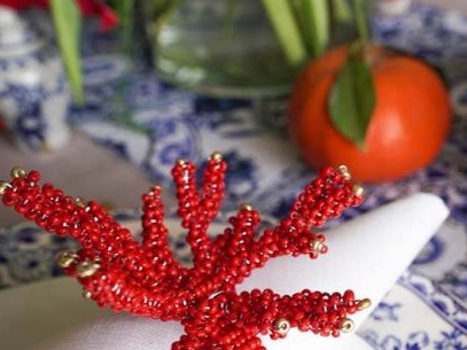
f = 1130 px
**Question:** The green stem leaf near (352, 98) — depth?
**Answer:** 45.4 cm

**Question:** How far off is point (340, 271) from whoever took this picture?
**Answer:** 34.9 cm

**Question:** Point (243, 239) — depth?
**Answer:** 32.8 cm

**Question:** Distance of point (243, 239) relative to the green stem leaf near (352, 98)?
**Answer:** 14.3 cm

